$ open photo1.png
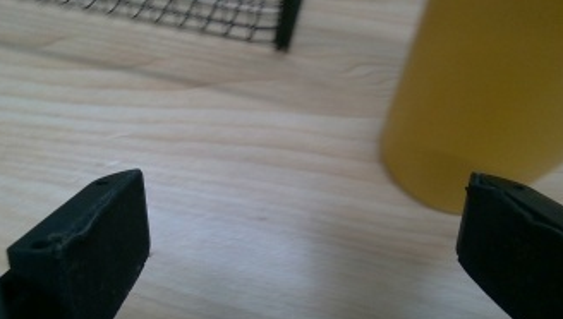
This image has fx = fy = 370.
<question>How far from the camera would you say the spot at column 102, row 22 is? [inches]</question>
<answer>About 7.9 inches.</answer>
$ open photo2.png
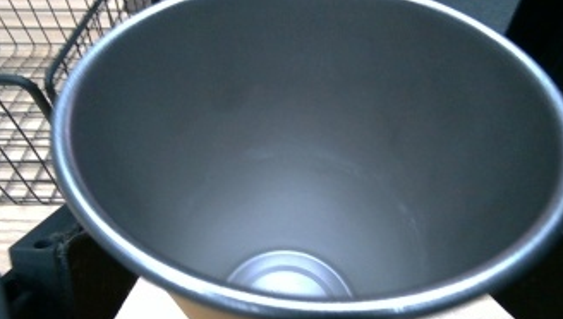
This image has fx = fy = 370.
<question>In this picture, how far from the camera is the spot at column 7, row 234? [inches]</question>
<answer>About 6.6 inches.</answer>
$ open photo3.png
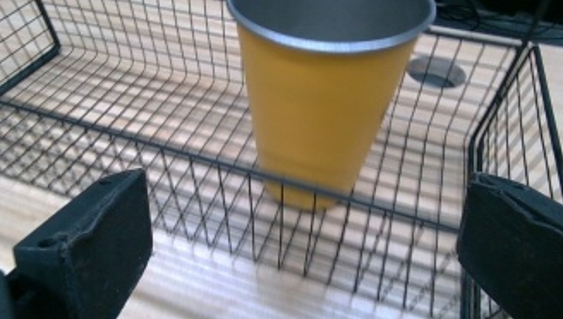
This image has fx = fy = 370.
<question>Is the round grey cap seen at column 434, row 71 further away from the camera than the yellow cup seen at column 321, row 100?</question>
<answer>Yes.</answer>
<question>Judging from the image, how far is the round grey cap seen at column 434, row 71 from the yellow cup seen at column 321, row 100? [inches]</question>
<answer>About 8.6 inches.</answer>
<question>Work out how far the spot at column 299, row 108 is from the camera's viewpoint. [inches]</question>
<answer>About 6.2 inches.</answer>
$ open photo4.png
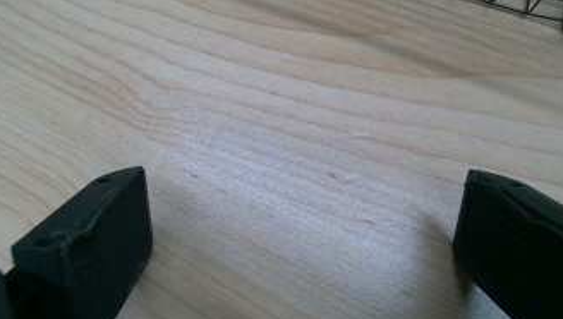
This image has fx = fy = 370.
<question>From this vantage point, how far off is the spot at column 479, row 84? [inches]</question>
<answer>About 5.1 inches.</answer>
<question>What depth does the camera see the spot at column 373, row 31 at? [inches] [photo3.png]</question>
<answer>About 7.7 inches.</answer>
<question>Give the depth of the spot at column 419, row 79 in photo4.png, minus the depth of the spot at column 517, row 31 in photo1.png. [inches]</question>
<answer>1.5 inches.</answer>
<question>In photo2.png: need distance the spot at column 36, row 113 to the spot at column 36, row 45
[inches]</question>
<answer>About 3.4 inches.</answer>
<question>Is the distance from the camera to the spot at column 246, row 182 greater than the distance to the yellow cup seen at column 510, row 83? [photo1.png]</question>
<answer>Yes.</answer>
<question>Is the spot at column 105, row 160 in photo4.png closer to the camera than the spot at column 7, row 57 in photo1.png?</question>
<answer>Yes.</answer>
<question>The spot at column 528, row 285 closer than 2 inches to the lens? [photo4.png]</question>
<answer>No.</answer>
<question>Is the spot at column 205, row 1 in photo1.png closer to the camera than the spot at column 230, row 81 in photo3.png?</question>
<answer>Yes.</answer>
